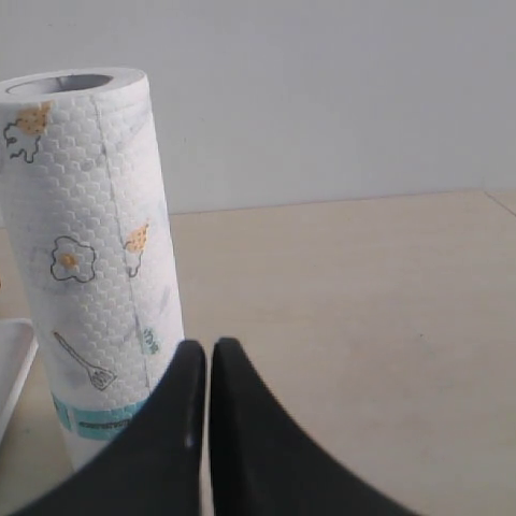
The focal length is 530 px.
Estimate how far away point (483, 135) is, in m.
0.668
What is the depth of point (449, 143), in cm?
67.2
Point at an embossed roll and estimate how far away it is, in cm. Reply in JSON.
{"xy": [69, 139], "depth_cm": 22.2}
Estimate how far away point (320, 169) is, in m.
0.686
